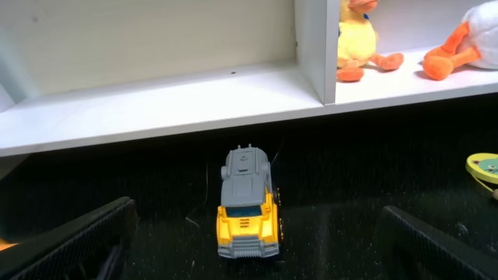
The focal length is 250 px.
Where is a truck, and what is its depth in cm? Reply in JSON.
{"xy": [250, 236], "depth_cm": 21.9}
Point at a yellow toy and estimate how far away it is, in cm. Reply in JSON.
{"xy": [359, 37], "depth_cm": 32.9}
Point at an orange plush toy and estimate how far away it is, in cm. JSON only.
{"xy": [469, 47], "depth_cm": 29.1}
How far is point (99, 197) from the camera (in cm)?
35.6
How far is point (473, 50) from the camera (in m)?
0.29
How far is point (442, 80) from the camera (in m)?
0.29
